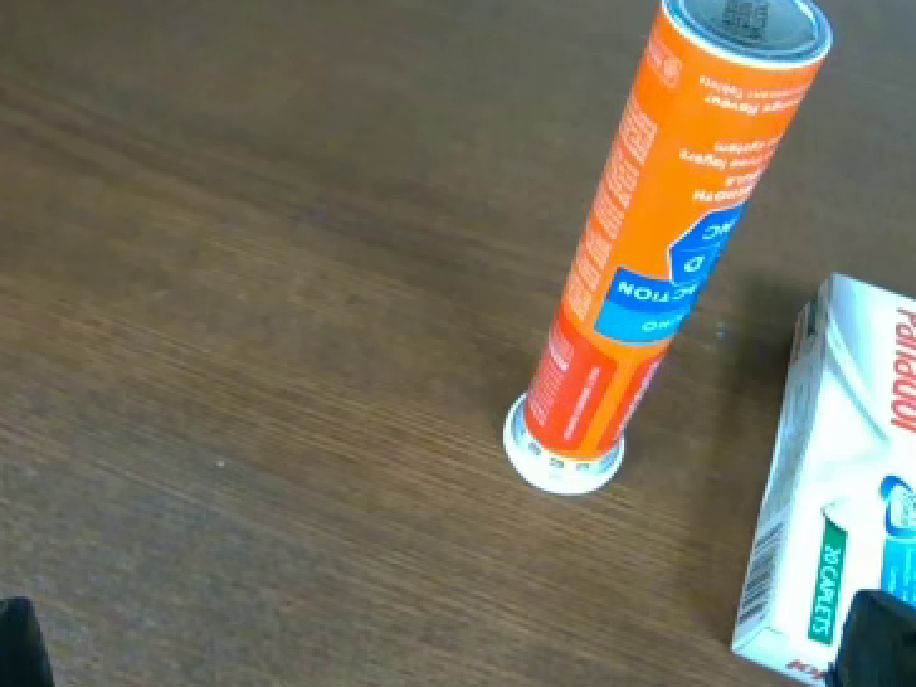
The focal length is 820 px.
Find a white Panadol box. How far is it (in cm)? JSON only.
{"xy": [876, 509], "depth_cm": 20.6}
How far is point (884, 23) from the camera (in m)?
0.400
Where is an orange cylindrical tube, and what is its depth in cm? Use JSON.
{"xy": [741, 36], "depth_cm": 12.8}
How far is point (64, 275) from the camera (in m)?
0.258
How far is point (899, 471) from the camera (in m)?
0.212
